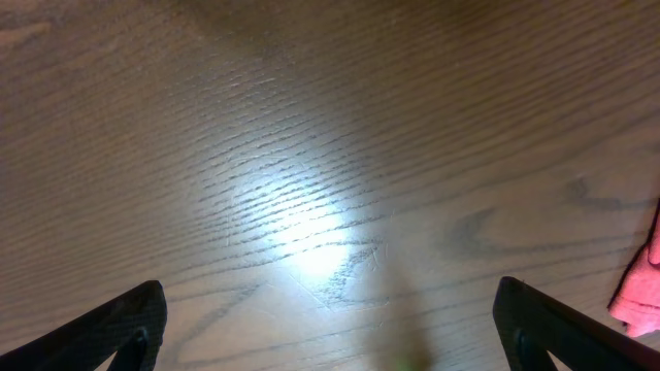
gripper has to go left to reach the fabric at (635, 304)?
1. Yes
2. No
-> 2
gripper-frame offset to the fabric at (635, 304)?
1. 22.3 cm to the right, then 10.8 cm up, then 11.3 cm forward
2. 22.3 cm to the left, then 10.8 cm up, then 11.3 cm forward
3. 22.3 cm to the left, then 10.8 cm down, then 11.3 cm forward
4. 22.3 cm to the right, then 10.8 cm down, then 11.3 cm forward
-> 4
